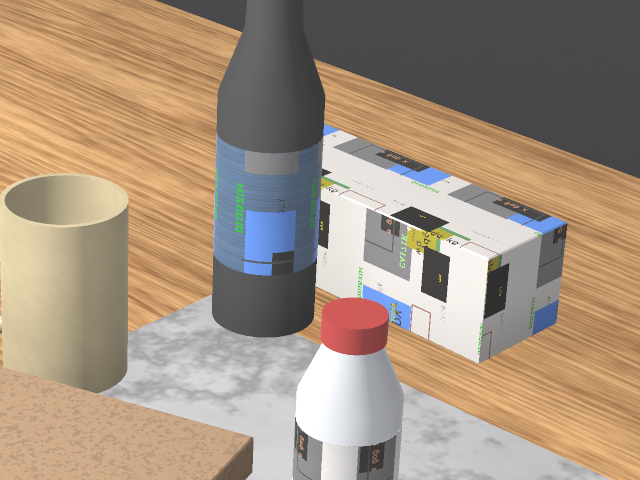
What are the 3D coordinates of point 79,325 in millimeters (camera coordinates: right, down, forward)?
(-127, 45, 1049)

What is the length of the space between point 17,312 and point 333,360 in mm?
240

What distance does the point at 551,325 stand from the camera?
1.166 meters

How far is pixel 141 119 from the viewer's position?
1421 millimetres

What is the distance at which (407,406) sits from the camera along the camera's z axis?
107.6cm

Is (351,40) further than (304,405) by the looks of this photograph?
Yes

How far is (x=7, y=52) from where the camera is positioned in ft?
5.012

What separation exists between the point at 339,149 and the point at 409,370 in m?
0.172

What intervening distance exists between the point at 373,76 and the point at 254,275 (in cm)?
224.3

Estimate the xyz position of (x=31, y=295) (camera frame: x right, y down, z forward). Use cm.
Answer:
(-15.1, 2.9, 104.3)

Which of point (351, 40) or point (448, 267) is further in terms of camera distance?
point (351, 40)

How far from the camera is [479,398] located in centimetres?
108.8

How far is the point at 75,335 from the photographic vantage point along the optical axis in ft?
3.450

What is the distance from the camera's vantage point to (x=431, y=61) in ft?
11.214

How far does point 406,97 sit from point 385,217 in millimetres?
357

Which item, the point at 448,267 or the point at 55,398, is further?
the point at 448,267

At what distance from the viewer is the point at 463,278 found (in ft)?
3.642
